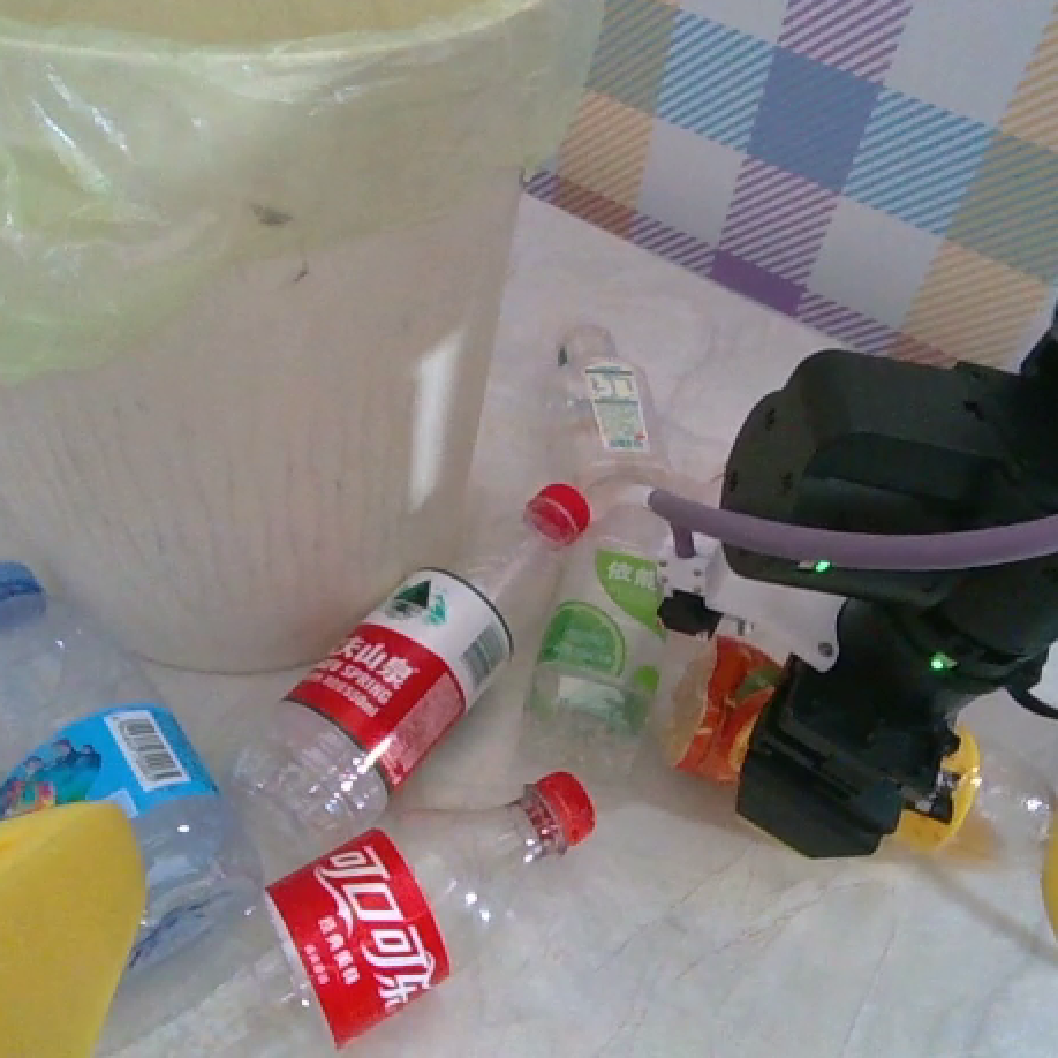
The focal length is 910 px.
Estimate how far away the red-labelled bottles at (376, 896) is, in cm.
32.5
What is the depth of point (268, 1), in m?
0.430
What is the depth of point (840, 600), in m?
0.326
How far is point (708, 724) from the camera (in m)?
0.388
